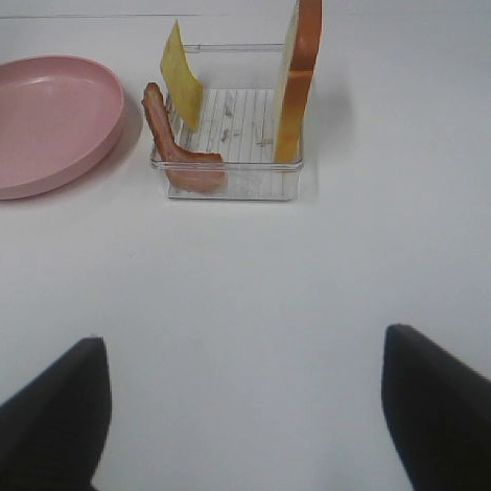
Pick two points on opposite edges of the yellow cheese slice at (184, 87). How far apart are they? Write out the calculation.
Actual size ≈ 9.2 cm
Opposite edges: (167, 40), (199, 126)
Size in pixels = √((199 - 167)² + (126 - 40)²) = 92 px
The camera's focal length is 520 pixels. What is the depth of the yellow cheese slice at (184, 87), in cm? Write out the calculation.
Distance from the camera = focal length · actual size / size in pixels = 520 · 9.2 / 92 = 52.0 cm
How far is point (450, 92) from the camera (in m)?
0.561
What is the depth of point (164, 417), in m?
0.352
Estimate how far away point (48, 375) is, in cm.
9.7
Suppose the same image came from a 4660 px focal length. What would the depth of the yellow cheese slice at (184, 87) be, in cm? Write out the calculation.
Distance from the camera = focal length · actual size / size in pixels = 4660 · 9.2 / 92 = 466.0 cm
